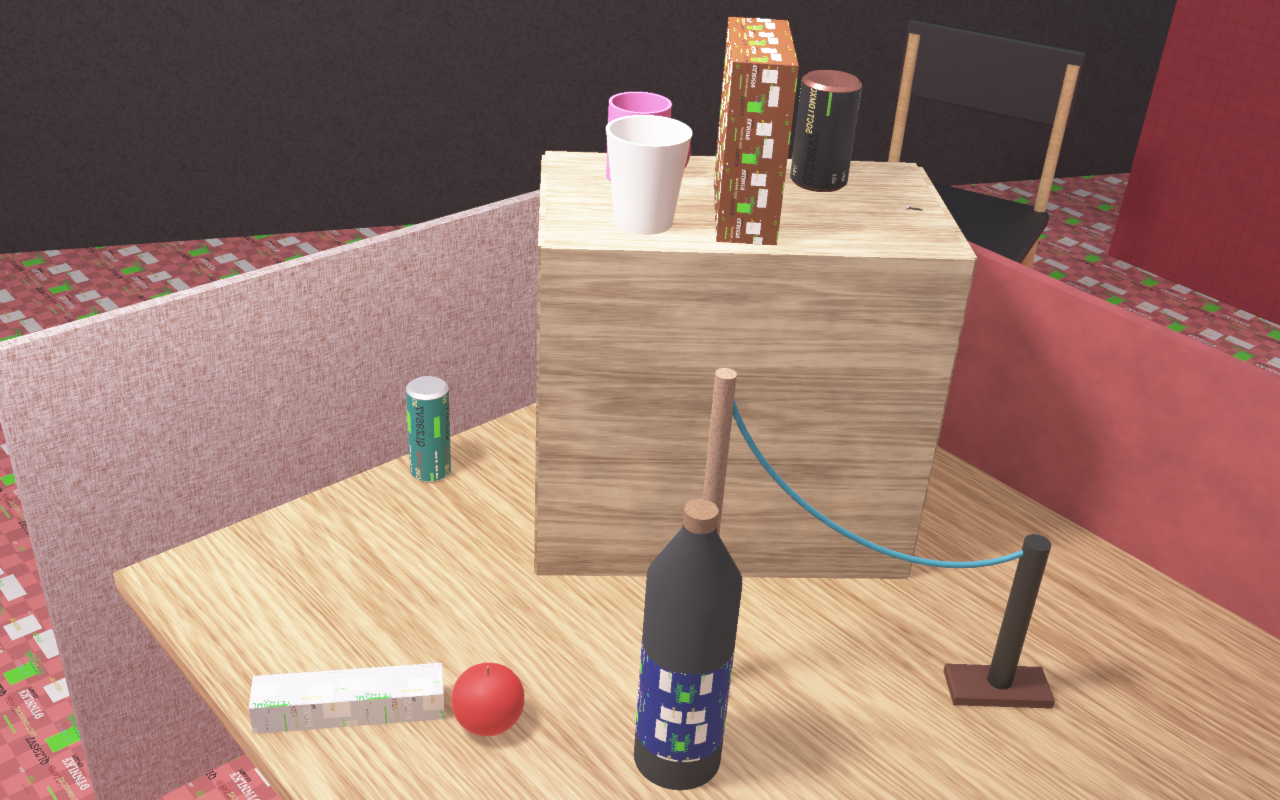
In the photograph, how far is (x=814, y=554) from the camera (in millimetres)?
1531

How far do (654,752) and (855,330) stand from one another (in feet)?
1.580

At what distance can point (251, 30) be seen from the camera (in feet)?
11.588

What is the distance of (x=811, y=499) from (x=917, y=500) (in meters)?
0.124

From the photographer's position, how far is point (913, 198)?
4.787 feet

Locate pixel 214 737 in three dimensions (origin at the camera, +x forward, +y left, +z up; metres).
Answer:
(2.111, 0.695, -0.551)

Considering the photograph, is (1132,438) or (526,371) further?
(526,371)

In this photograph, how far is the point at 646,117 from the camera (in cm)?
134.5

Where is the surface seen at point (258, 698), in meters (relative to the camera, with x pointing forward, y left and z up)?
(1.289, 0.380, -0.298)

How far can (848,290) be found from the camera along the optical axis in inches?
52.87

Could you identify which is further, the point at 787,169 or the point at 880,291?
the point at 787,169

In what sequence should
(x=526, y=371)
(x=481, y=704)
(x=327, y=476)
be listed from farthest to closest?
(x=526, y=371) > (x=327, y=476) > (x=481, y=704)

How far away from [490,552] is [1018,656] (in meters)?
0.618

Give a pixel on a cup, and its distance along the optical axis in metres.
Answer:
[646, 171], 1.292 metres

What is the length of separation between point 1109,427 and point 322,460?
1.151 meters

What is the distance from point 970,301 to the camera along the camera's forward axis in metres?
1.683

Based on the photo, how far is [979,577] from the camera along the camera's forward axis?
1.568 meters

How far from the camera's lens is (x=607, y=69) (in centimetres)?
388.4
